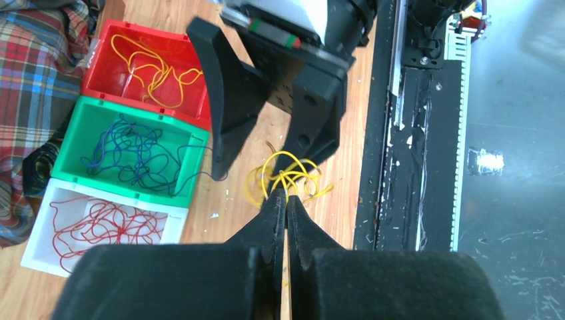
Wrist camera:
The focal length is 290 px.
- the green plastic bin at <96, 113> real width (centimeters): 12.0
- the green plastic bin at <96, 113> camera distance (centimeters): 42.9
- the red plastic bin at <110, 85> depth (from camera) (centimeters): 44.9
